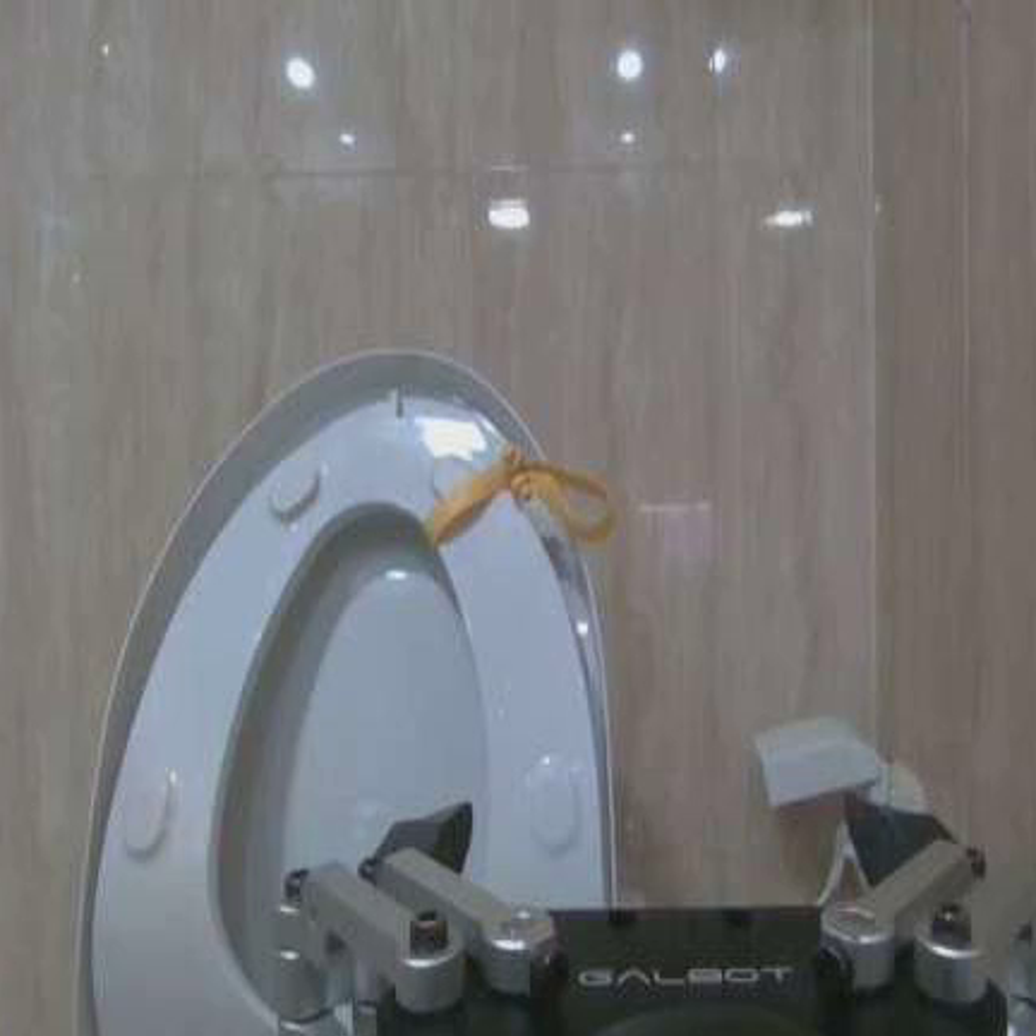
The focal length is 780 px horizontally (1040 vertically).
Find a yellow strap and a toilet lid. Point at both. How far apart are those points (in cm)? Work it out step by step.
Yellow strap: at (521, 478), depth ≈ 61.6 cm
Toilet lid: at (334, 677), depth ≈ 64.1 cm
Offset across the image ≈ 20.1 cm
Depth offset = 64.1 - 61.6 = 2.5 cm
Straight-line distance = √(offset across the image² + depth offset²) = √(20.1² + 2.5²) = 20.3 cm
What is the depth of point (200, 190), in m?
0.906
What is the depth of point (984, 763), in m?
0.624
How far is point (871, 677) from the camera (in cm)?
90.3
